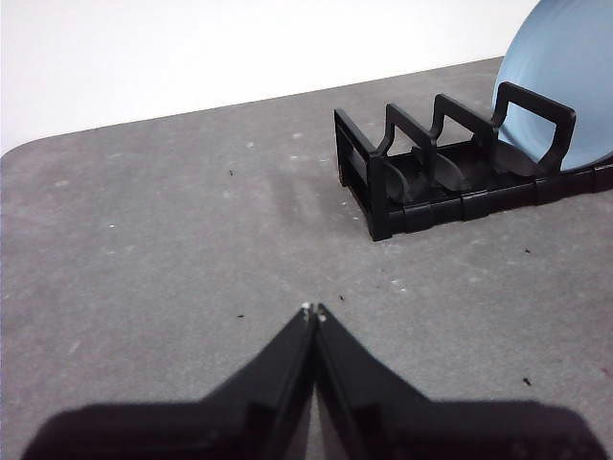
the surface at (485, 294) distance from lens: 30 centimetres.
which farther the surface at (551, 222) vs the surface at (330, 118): The surface at (330, 118).
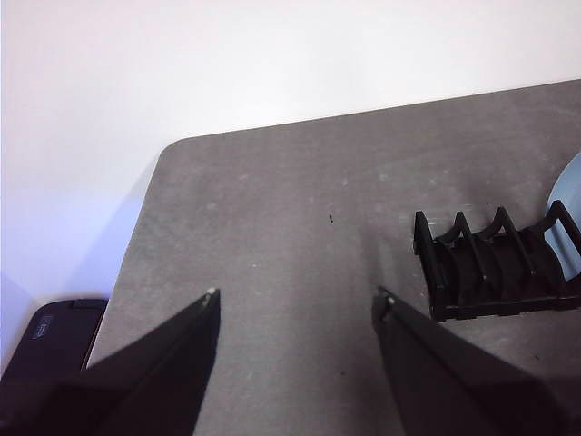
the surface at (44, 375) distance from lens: 116 centimetres.
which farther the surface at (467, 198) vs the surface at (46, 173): The surface at (46, 173).
